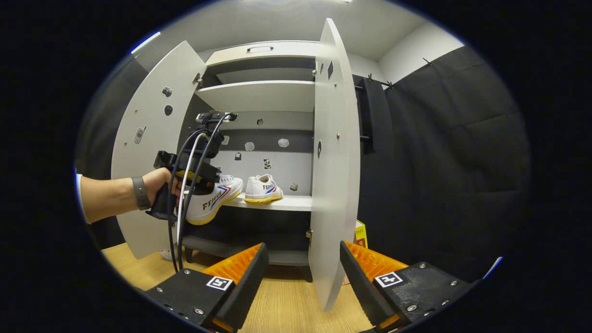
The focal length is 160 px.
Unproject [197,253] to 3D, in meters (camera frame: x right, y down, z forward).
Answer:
(-0.433, 0.419, 0.457)

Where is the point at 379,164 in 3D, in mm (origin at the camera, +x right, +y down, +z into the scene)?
(515, -19, 854)

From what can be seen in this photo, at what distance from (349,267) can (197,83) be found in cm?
74.5

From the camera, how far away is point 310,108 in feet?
2.169

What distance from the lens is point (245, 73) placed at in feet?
1.889

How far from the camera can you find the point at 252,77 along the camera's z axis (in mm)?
614

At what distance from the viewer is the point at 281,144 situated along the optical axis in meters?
0.695

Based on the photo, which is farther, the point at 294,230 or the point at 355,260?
the point at 294,230

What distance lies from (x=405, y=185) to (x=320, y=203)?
0.799 meters

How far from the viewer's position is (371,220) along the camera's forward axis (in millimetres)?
805

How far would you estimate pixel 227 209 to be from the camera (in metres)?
0.629

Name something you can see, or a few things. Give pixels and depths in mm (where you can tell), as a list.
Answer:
- resting shoe [263, 188]: 386 mm
- yellow box [360, 234]: 393 mm
- wooden floor [290, 306]

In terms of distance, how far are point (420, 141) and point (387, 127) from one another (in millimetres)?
265

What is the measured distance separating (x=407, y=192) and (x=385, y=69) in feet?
5.974

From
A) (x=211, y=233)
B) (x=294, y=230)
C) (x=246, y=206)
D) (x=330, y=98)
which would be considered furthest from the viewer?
(x=294, y=230)

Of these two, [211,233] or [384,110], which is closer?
[211,233]

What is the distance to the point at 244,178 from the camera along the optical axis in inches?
26.73

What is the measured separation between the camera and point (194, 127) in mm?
521
